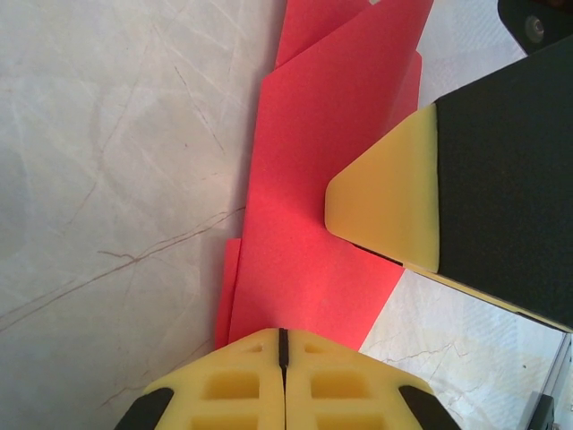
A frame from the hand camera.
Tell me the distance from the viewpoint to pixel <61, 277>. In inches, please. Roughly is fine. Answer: 3 inches
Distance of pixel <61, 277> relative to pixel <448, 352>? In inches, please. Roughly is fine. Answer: 8 inches
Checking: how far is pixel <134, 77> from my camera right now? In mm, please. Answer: 75 millimetres
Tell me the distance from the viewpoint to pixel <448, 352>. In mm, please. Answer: 202 millimetres
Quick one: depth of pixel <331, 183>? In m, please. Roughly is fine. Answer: 0.10 metres
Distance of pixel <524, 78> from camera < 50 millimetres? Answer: No
